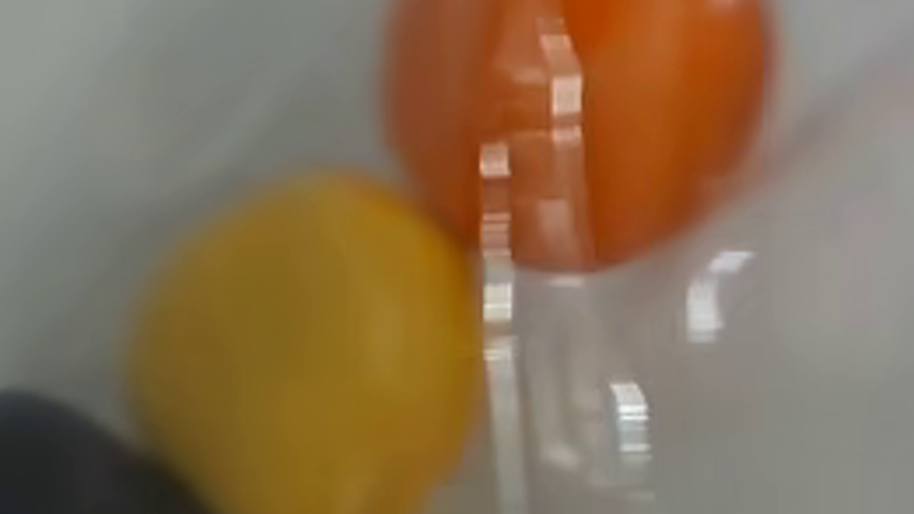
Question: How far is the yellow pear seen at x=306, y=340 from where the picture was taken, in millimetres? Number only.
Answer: 430

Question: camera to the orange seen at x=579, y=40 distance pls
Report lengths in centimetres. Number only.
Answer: 44.3

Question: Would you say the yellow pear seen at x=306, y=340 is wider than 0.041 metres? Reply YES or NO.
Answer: YES.

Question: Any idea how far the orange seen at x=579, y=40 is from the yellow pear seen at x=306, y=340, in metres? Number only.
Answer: 0.086

